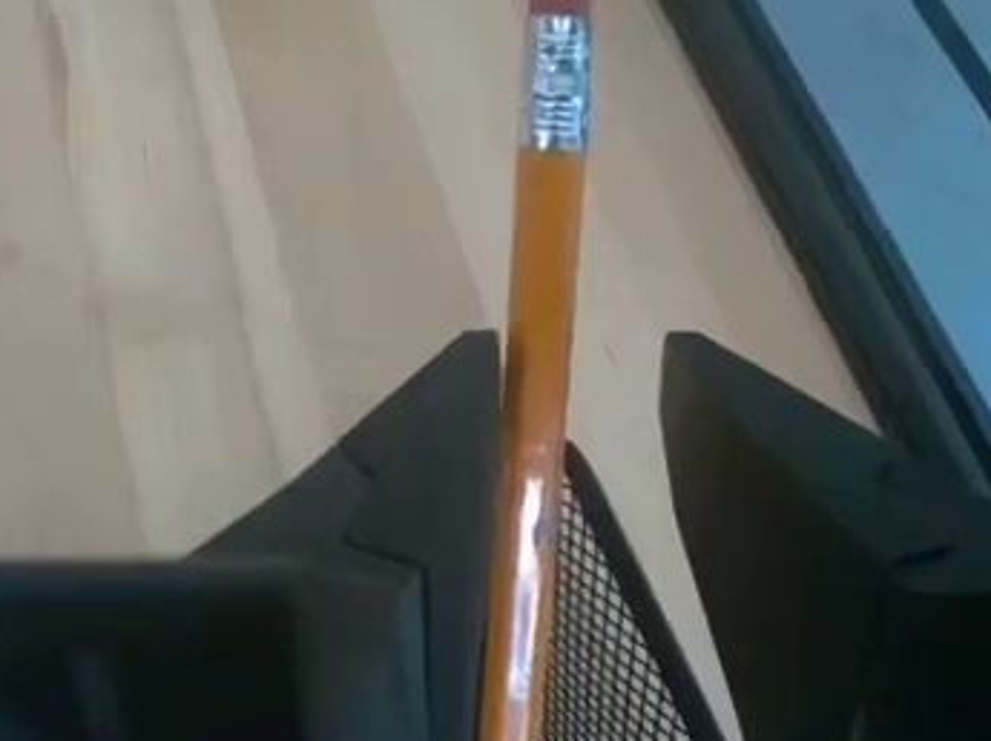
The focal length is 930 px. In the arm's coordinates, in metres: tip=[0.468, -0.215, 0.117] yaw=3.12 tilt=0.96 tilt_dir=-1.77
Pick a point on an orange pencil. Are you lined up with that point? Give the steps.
Orange pencil: at (544, 271)
Going straight down, the gripper lands at: (396, 610)
Error right in the picture ≈ -0.006 m (measured parallel to the ground, though from here the point appears right of the landing spot)
Error up in the picture ≈ 0.011 m
Picture right, in the arm's axes = (cos(yaw), sin(yaw)) = (cos(3.12), sin(3.12)) = (-1.000, 0.022)
Picture up, in the arm's axes = (-sin(yaw), cos(yaw)) = (-0.022, -1.000)
Move = error right × picture right + error up × picture up = -0.006 × (-1.000, 0.022) + 0.011 × (-0.022, -1.000) = (0.006, -0.011) m
New position = tip + move = (0.468, -0.215) + (0.006, -0.011) = (0.474, -0.226) m
Distance to move = √(0.006² + (-0.011)²) = 0.013 m
Lined up (within 0.02 m)? 0.013 < 0.02, so yes
